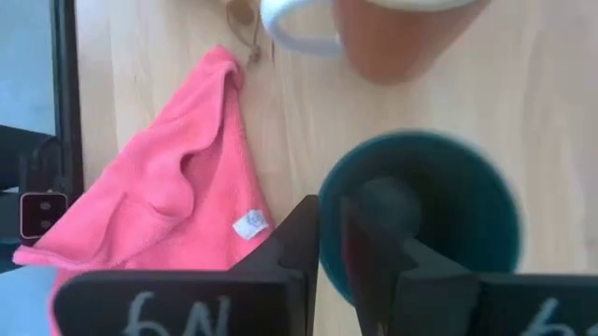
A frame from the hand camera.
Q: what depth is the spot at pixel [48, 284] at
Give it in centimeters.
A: 32.5 cm
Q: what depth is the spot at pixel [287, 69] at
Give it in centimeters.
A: 25.6 cm
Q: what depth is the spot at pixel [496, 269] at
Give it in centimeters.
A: 12.0 cm
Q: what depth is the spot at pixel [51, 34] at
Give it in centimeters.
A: 35.6 cm
